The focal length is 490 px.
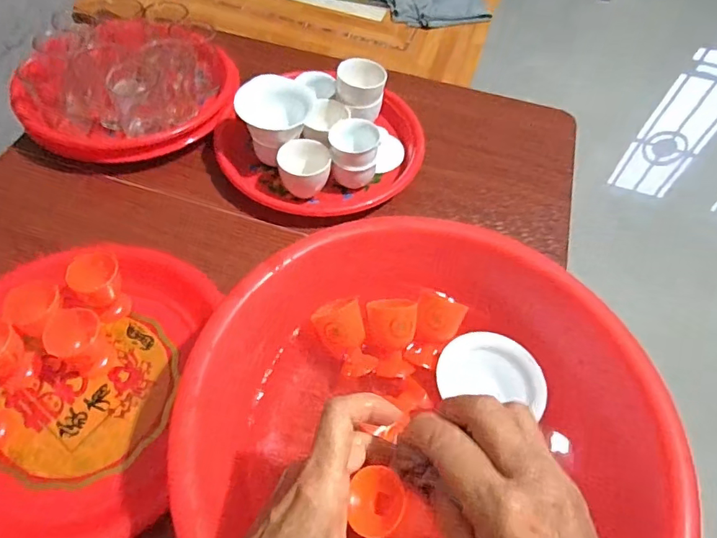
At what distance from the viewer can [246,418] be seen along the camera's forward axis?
0.371 metres

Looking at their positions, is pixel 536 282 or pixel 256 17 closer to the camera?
pixel 536 282

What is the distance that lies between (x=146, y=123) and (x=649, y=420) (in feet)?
1.846

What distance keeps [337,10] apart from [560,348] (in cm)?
71.6

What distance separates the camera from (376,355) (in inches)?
16.02

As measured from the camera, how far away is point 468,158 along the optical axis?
62.9cm

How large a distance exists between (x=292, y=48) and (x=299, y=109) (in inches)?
11.11

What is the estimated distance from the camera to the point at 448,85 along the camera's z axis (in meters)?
0.705

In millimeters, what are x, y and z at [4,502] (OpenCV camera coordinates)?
(-260, 170, 351)

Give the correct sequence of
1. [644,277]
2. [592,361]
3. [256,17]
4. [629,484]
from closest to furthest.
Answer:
1. [629,484]
2. [592,361]
3. [256,17]
4. [644,277]

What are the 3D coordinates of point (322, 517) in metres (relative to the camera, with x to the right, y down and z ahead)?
(-0.017, 0.116, 0.233)

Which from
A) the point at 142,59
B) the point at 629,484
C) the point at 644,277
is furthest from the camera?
the point at 644,277

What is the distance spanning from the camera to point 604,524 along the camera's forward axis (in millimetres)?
337

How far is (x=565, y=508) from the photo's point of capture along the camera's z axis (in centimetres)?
22.1

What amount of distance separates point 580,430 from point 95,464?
0.370m

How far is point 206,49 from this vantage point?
58.1 cm

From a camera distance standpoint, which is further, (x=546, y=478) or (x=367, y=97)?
(x=367, y=97)

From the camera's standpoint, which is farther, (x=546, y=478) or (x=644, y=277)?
(x=644, y=277)

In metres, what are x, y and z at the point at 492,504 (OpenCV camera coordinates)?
(0.055, 0.098, 0.211)

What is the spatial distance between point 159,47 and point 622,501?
0.617m

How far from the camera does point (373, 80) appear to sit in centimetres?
56.4

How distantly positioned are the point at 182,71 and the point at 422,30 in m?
0.448

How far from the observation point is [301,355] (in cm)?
42.5
